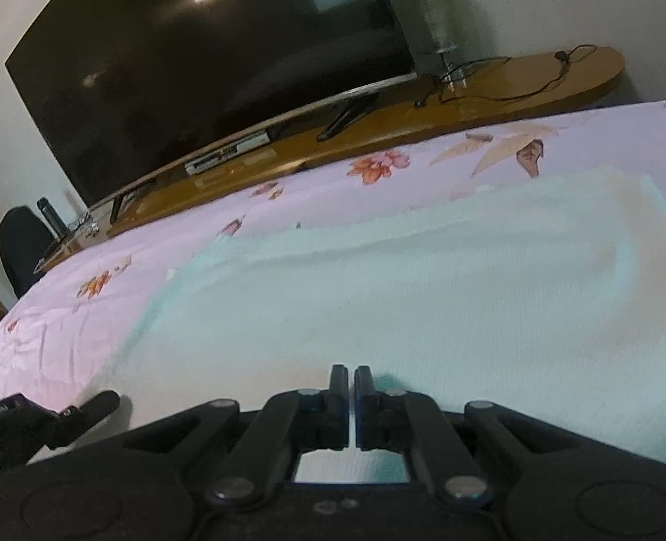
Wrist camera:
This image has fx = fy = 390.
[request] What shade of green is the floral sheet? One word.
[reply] Pink
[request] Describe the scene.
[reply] A black gripper points over a pale mint and cream cloth spread on a pinkish sheet with a flower and leaf print. Behind it, a large television that is showing no picture stands on a brown wooden surface, with a black cable lying to its right. Part of a dark chair-like shape is visible at the left edge.
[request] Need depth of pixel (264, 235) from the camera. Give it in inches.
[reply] 14.2 in
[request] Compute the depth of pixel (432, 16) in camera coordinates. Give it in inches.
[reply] 29.3 in
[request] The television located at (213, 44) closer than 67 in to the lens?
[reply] yep
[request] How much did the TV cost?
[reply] Can't tell from a photo.
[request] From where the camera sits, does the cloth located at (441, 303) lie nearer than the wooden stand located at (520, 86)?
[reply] yep
